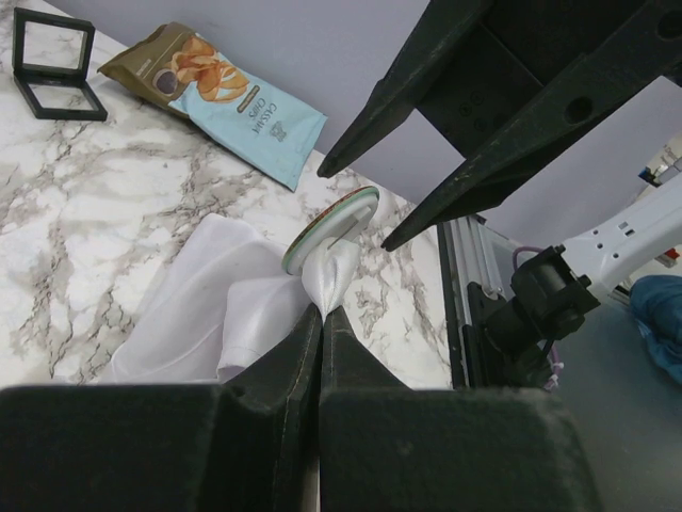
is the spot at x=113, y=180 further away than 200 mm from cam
yes
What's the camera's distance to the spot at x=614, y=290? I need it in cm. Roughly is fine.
91 cm
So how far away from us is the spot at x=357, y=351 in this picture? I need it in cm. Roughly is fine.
10 cm
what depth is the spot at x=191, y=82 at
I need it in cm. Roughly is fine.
55 cm
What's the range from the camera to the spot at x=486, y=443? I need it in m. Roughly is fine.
0.03 m
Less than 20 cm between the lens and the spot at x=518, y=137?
yes
